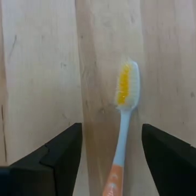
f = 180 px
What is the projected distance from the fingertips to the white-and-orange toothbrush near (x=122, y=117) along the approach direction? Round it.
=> 1 centimetre.
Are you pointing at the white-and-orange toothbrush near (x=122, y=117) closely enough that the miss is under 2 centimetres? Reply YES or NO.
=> YES
